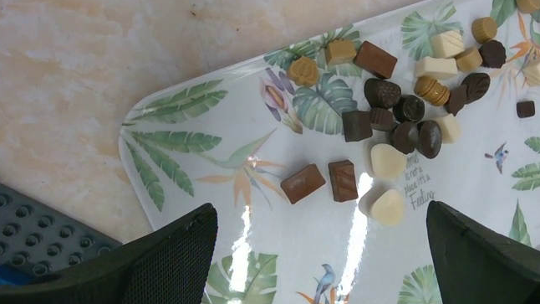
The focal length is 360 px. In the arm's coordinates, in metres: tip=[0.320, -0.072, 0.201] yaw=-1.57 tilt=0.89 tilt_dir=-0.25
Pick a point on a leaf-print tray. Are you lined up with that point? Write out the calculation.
Leaf-print tray: at (228, 131)
Going straight down, the gripper lands at: (263, 183)
Gap right in the image ≈ -0.030 m
Gap up in the image ≈ 0.045 m
Image right, in the arm's axes = (cos(yaw), sin(yaw)) = (cos(-1.57), sin(-1.57)) = (0.001, -1.000)
Image up, in the arm's axes = (-sin(yaw), cos(yaw)) = (1.000, 0.001)
Move = gap right · image right + gap up · image up = -0.030 · (0.001, -1.000) + 0.045 · (1.000, 0.001) = (0.045, 0.030) m
Target = tip + move = (0.320, -0.072) + (0.045, 0.030) = (0.365, -0.042) m
Distance to move = √(0.045² + 0.030²) = 0.054 m
Lined up (within 0.02 m)? 0.054 ≥ 0.02, so no
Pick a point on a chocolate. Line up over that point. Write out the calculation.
Chocolate: at (299, 185)
Going straight down, the gripper lands at: (263, 183)
Gap right in the image ≈ 0.028 m
Gap up in the image ≈ -0.001 m
Image right, in the arm's axes = (cos(yaw), sin(yaw)) = (cos(-1.57), sin(-1.57)) = (0.001, -1.000)
Image up, in the arm's axes = (-sin(yaw), cos(yaw)) = (1.000, 0.001)
Move = gap right · image right + gap up · image up = 0.028 · (0.001, -1.000) + (-0.001) · (1.000, 0.001) = (-0.001, -0.028) m
Target = tip + move = (0.320, -0.072) + (-0.001, -0.028) = (0.319, -0.100) m
Distance to move = √((-0.001)² + (-0.028)²) = 0.028 m
Lined up before the move (within 0.02 m)? 0.028 ≥ 0.02, so no
